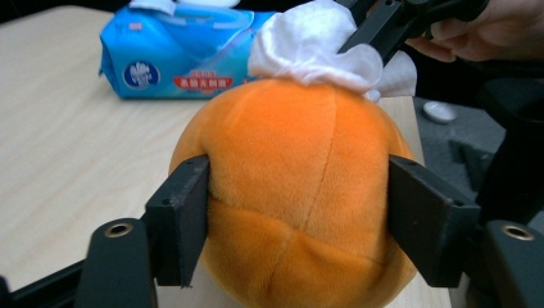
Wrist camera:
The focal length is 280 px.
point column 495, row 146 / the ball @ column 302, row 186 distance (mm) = 1670
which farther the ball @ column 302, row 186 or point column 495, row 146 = point column 495, row 146
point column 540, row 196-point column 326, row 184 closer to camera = point column 326, row 184
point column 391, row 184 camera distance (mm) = 86
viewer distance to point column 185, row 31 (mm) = 274
